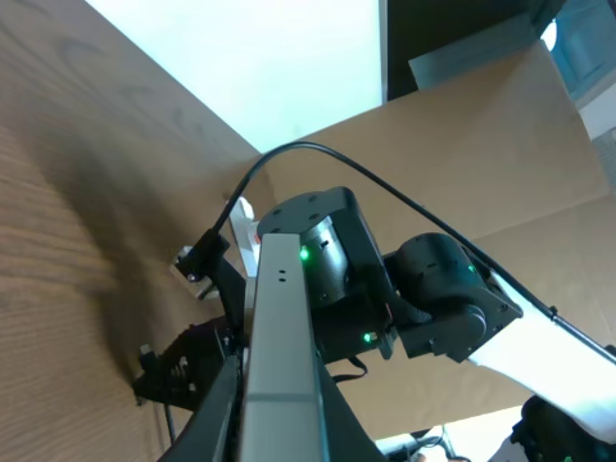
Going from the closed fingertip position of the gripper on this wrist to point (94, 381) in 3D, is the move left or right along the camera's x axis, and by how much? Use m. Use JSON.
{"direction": "left", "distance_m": 0.152}

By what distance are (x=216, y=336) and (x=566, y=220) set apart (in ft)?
3.22

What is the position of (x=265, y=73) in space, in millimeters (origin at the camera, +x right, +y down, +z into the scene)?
(-82, -295, 777)

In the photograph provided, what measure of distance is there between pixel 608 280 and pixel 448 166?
441mm

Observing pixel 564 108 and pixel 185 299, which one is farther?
pixel 564 108

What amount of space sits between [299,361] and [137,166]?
449 mm

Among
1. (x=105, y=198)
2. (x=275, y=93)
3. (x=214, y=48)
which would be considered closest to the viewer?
(x=105, y=198)

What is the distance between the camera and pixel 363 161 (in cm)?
112.0

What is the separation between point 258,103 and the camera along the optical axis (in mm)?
882

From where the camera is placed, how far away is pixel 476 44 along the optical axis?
1.08m

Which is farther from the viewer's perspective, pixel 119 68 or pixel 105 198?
pixel 119 68

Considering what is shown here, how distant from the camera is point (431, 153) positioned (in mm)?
1081

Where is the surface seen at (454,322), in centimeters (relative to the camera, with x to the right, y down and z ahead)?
(9.4, 5.9, 27.2)

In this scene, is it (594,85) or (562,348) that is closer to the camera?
(562,348)

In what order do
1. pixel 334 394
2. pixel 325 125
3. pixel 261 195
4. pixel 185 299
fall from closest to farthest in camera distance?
pixel 334 394 < pixel 185 299 < pixel 261 195 < pixel 325 125

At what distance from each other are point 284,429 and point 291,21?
0.69m

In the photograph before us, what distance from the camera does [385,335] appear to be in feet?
0.97

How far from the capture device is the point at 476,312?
27.2cm

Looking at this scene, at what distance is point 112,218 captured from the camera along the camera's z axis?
1.276ft

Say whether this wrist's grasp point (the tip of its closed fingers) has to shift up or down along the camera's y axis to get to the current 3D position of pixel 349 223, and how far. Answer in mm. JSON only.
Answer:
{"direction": "up", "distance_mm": 38}

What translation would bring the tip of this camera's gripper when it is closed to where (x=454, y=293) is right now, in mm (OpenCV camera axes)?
(101, 7, 180)

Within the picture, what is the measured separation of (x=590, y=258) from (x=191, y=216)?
915 mm

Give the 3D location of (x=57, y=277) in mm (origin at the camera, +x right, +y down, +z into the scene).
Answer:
(-185, 34, 296)

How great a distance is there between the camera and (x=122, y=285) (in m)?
0.37

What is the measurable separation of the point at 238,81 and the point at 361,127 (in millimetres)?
449

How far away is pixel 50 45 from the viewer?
383 millimetres

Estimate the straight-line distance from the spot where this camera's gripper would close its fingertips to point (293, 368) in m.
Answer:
0.02
